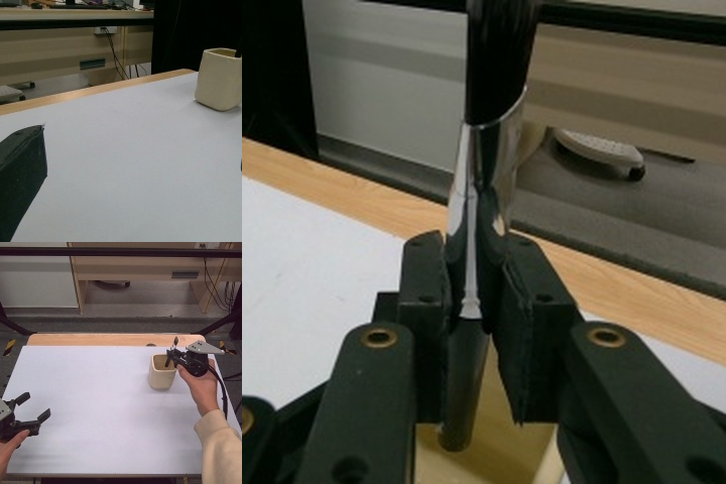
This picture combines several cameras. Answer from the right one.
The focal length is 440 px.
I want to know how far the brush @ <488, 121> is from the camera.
0.07 m
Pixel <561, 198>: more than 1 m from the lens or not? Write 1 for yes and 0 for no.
1
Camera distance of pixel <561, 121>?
1.39 m
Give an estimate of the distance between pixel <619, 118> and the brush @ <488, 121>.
1.33 m
